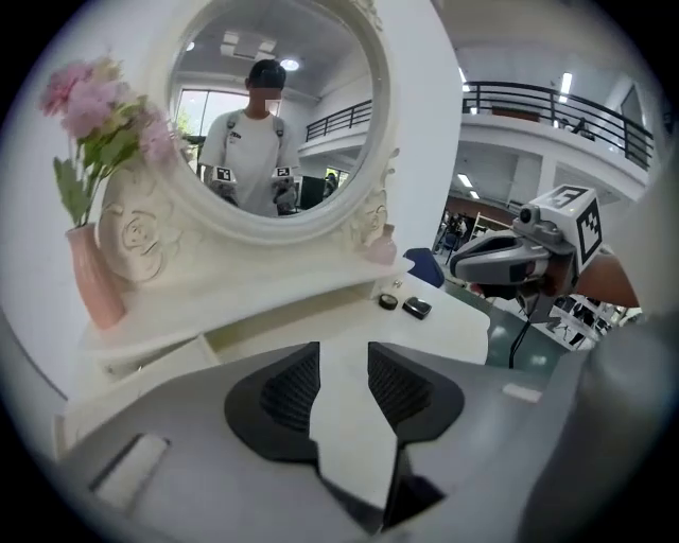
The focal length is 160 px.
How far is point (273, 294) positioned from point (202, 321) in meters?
0.114

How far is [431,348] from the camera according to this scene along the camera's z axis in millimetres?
295

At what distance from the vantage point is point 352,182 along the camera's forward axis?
1.217 feet

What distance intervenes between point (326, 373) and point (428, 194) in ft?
2.766

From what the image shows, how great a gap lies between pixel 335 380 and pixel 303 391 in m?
0.171

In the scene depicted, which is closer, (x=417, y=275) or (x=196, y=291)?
(x=196, y=291)

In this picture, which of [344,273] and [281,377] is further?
[344,273]

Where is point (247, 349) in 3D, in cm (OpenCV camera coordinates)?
(-15.7, 13.7, 23.2)

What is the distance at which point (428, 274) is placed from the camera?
867mm

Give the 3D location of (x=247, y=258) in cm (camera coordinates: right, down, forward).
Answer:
(-17.6, -2.0, 27.8)

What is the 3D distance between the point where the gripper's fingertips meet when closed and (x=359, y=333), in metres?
0.223

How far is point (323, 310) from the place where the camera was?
14.31 inches

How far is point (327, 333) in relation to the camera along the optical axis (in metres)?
0.302

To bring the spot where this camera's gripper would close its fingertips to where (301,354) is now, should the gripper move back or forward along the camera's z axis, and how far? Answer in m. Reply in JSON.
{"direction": "back", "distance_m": 0.026}

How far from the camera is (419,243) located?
0.850 m

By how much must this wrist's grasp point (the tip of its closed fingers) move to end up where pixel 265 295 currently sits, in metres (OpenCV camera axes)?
(-0.130, -0.010, 0.134)

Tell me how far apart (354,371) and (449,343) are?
24.0cm

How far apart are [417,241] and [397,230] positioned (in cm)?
25.5

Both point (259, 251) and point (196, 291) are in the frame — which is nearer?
point (196, 291)

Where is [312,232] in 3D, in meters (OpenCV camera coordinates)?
(-0.061, -0.077, 0.335)

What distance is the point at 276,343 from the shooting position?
26.0cm

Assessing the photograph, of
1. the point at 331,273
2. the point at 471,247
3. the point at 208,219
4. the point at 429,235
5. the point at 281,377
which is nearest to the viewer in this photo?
the point at 281,377

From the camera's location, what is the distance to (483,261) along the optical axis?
0.423 ft

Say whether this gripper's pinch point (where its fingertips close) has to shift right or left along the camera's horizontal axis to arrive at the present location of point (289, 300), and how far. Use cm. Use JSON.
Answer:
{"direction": "left", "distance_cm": 9.2}

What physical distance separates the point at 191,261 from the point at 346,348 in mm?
315

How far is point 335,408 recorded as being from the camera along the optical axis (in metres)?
0.177

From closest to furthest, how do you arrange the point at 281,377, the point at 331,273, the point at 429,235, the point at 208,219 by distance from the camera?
the point at 281,377
the point at 208,219
the point at 331,273
the point at 429,235
